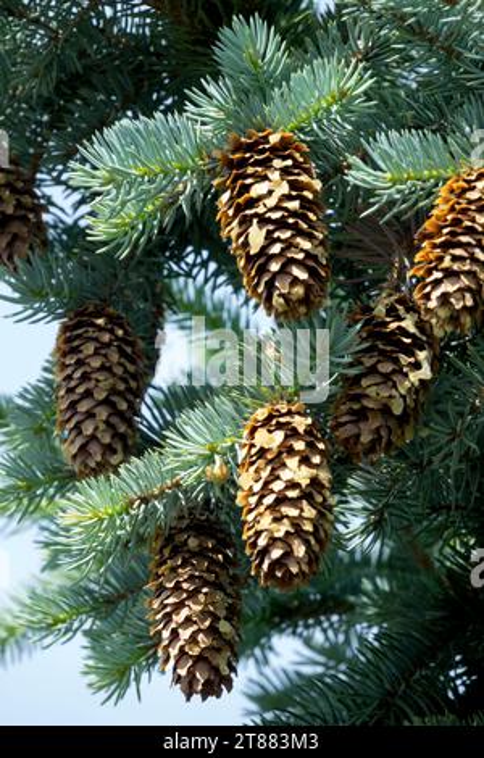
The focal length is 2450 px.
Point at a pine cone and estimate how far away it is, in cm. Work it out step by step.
Pixel: (284, 495)
Opposite edges: (281, 402), (287, 589)
Size in the image = sqrt((287 - 281)^2 + (589 - 402)^2) = 187 px
Real size: about 7.8 cm
Distance from the camera = focal length * real size / size in the image = 2450 * 7.8 / 187 = 102.2 cm
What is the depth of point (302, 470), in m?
1.02
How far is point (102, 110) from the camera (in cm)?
123.0
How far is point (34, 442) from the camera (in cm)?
122.6
